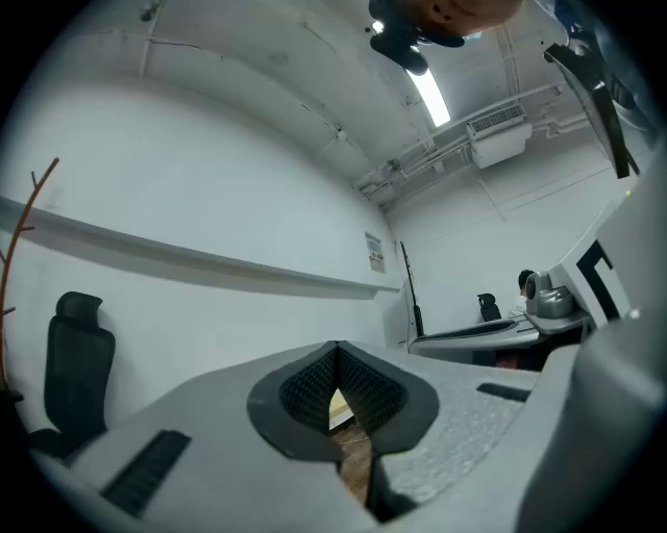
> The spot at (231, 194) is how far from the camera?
942 mm
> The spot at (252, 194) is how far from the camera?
1064 mm
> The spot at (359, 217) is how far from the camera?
2124 mm
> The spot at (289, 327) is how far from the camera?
1131 mm
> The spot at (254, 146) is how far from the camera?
1196 mm
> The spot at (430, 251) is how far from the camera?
2181 mm
